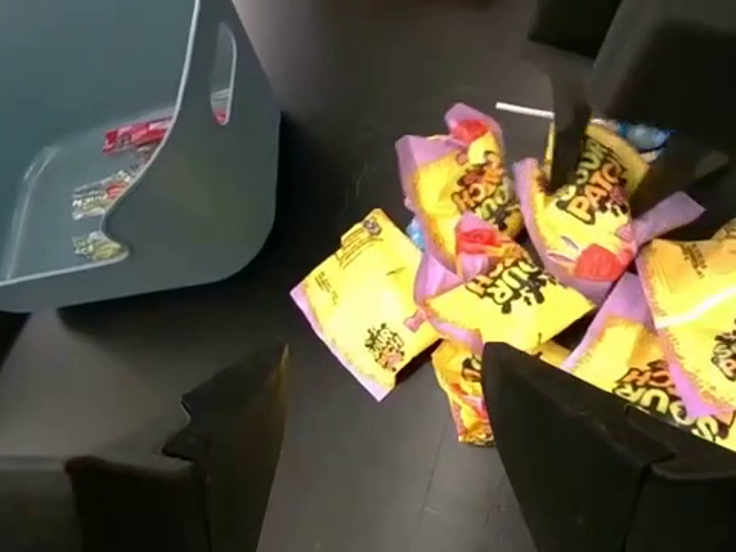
- Camera distance of the spot at <344, 388>?
- approximately 10.1 in
- What's the depth of the spot at <181, 212> in this frame?
- approximately 9.2 in
- From the spot at <466, 52>, how far is the spot at <687, 164>?
- approximately 6.4 in
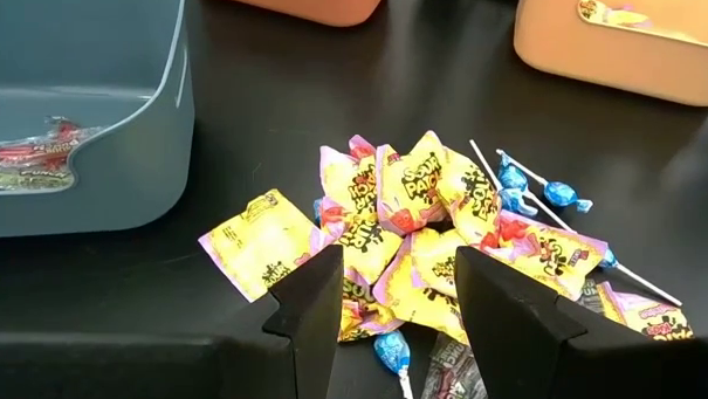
- Camera distance of the spot at <496, 207>?
- approximately 10.8 in
- What's the depth of the spot at <572, 335> in this frame?
- approximately 2.3 in
- From the spot at <652, 296>, how far is the spot at <610, 356>?
- approximately 12.3 in
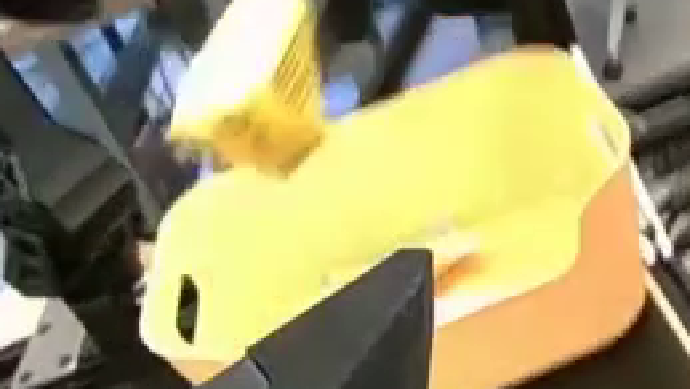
- Camera distance of the spot at <355, 126>?
- approximately 23.3 in
- What's the depth of the spot at <451, 321> in this frame?
- approximately 17.6 in
- From the spot at <355, 126>, how far is the spot at <486, 211>?
- approximately 4.4 in
